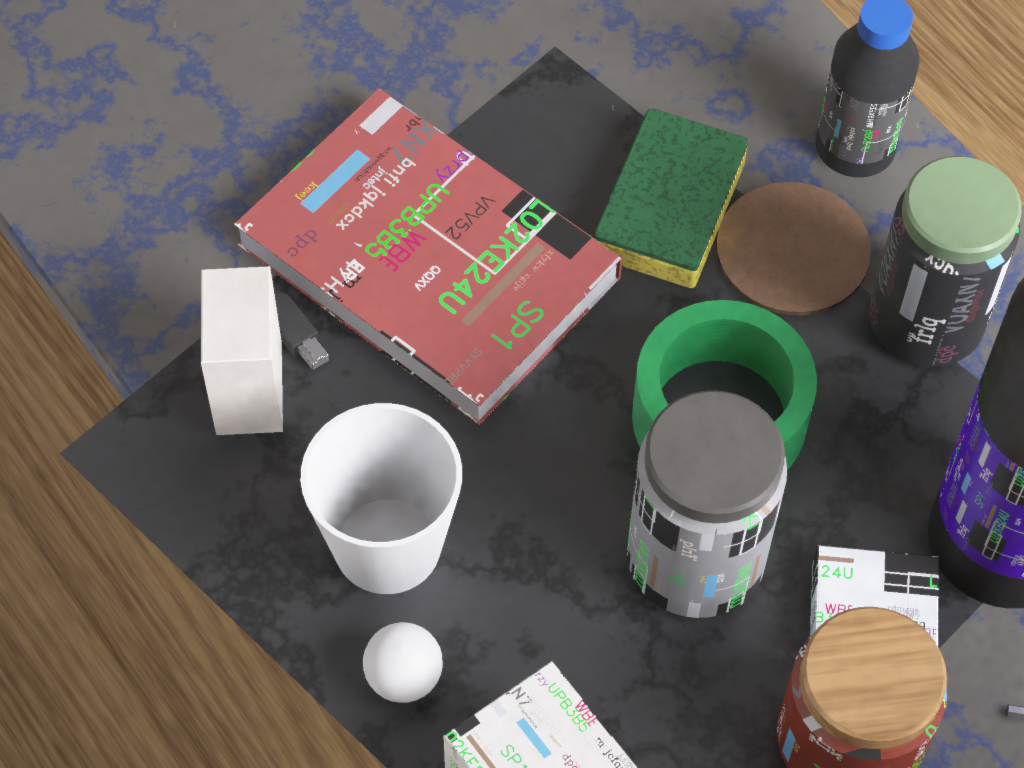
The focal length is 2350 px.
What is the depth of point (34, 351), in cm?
240.3
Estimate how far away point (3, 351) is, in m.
2.403
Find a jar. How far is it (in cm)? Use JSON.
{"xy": [863, 693], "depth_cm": 117.7}
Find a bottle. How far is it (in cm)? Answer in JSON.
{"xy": [868, 90], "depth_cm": 136.9}
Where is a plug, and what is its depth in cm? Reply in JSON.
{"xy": [299, 332], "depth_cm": 137.5}
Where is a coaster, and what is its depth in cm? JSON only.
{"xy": [793, 248], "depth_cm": 141.5}
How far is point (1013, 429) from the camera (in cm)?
115.5
